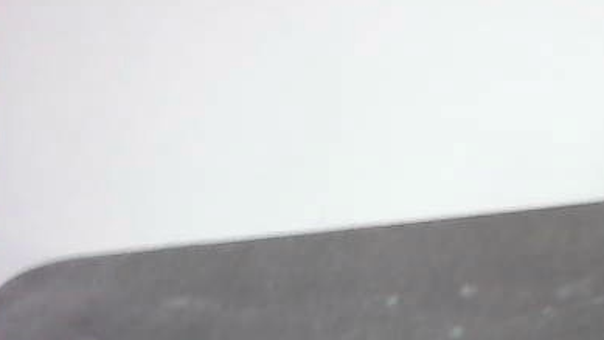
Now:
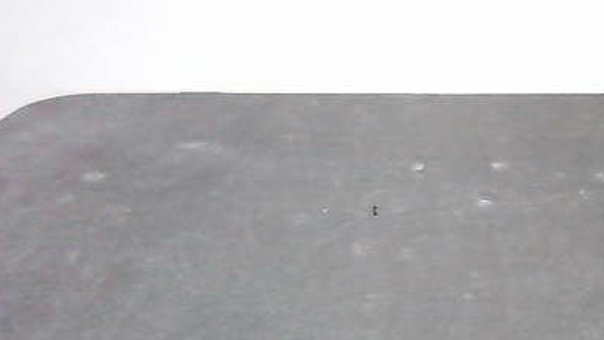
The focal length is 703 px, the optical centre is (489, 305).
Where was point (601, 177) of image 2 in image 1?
[564, 293]
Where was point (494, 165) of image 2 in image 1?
[463, 291]
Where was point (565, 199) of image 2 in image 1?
[533, 320]
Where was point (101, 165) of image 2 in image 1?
[91, 332]
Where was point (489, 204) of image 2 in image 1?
[462, 332]
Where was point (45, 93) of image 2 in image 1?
[32, 261]
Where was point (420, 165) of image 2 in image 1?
[394, 299]
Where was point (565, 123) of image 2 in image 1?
[527, 240]
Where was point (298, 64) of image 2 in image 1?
[273, 209]
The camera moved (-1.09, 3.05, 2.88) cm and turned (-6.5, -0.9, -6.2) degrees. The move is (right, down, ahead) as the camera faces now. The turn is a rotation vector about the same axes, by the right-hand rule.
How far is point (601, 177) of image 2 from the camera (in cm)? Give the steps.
Match in image 1: (564, 293)
Lens distortion: small
Corrected for the turn = (564, 293) rotated by (6.5, 0.9, 6.2) degrees = (581, 222)
Shift in y = 222 - 177 = 45 px
Pixels from centre = 222 - 305 = -83 px
Depth = (focal length · move down - pixels from centre · move ahead) / shift = (703 · 3.05 - (-83) · 2.88) / 45 = (2144.15 - (-239.04)) / 45 = 2383.19 / 45 = 53.0 cm
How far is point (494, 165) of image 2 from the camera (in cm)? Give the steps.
Match in image 1: (463, 291)
Lens distortion: small
Corrected for the turn = (463, 291) rotated by (6.5, 0.9, 6.2) degrees = (480, 209)
Shift in y = 209 - 165 = 44 px
Pixels from centre = 209 - 305 = -96 px
Depth = (focal length · move down - pixels from centre · move ahead) / shift = (703 · 3.05 - (-96) · 2.88) / 44 = (2144.15 - (-276.48)) / 44 = 2420.63 / 44 = 55.0 cm
